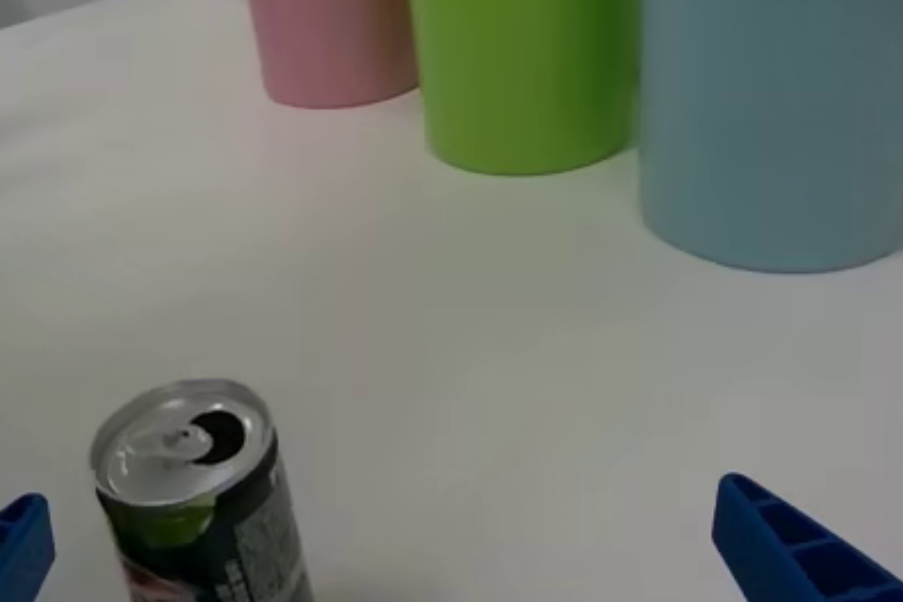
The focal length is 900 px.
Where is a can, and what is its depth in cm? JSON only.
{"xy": [204, 550], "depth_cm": 24.1}
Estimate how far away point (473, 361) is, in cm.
43.9
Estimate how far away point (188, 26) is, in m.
1.03
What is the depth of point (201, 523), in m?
0.24
